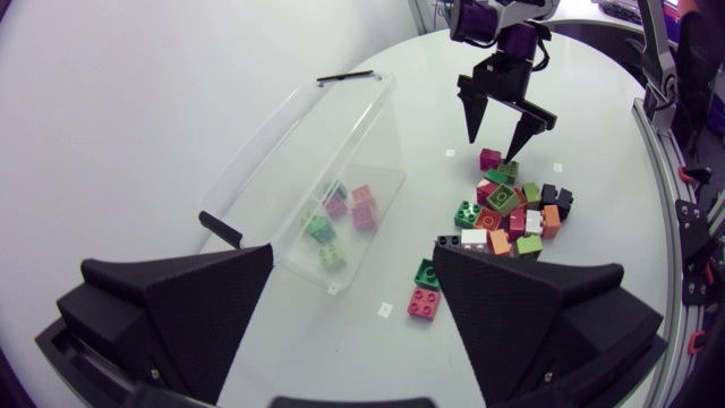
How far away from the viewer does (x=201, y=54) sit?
18.67 inches

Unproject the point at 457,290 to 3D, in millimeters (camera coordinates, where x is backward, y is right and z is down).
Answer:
(-82, 38, 38)

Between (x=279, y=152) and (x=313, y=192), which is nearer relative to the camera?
(x=313, y=192)

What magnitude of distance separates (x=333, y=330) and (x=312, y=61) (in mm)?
749

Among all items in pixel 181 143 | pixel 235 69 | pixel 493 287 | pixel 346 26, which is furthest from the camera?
pixel 346 26

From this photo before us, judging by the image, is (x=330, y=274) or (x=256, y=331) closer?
(x=330, y=274)

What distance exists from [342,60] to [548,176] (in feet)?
2.557

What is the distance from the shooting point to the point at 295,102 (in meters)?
0.411

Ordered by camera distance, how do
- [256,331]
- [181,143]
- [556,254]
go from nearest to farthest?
[556,254], [256,331], [181,143]

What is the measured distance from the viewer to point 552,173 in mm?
313

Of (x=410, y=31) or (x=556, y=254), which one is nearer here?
(x=556, y=254)

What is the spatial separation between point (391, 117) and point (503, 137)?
0.224m

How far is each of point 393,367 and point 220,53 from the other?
706 mm

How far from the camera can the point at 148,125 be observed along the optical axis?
1.352 feet

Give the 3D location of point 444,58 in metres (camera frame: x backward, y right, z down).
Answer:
(-0.676, 0.281, -0.384)

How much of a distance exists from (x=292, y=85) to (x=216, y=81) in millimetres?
245

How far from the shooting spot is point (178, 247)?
1.621 feet

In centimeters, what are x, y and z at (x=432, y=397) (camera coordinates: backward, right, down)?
(-20.3, 8.9, 23.6)

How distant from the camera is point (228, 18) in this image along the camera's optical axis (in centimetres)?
49.9

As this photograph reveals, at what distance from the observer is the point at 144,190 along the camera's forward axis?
42.2 cm

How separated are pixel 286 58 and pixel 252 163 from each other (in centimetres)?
46.2

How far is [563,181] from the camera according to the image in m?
0.295

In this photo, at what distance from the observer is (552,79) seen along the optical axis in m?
0.439
